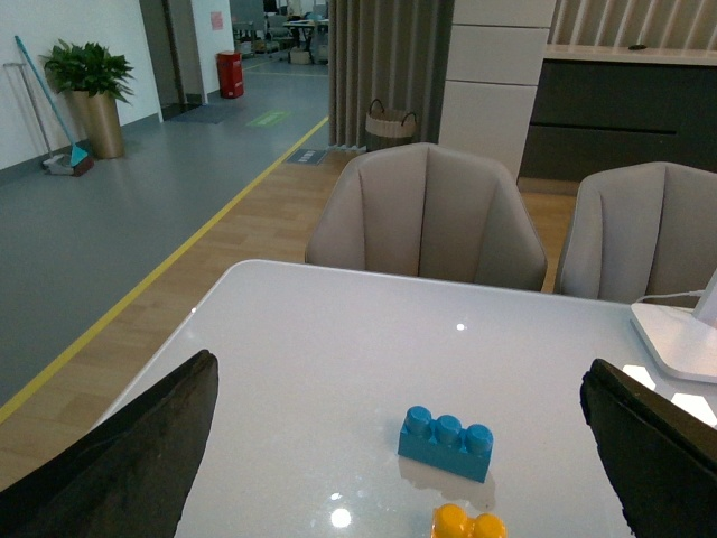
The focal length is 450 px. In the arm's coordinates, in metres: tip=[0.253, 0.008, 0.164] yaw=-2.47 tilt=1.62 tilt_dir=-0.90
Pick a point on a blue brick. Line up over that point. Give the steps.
Blue brick: at (445, 443)
Where the gripper would land: below the picture
Gap right in the picture ≈ 0.087 m
Gap up in the picture ≈ 0.241 m
Picture right, in the arm's axes = (cos(yaw), sin(yaw)) = (cos(-2.47), sin(-2.47)) = (-0.783, -0.622)
Picture up, in the arm's axes = (-sin(yaw), cos(yaw)) = (0.622, -0.783)
Move = gap right × picture right + gap up × picture up = 0.087 × (-0.783, -0.622) + 0.241 × (0.622, -0.783) = (0.082, -0.243) m
Goal = tip + move = (0.253, 0.008) + (0.082, -0.243) = (0.335, -0.235) m
Length of the move = √(0.082² + (-0.243)²) = 0.256 m
Lined up already (within 0.02 m)? 0.256 ≥ 0.02, so no
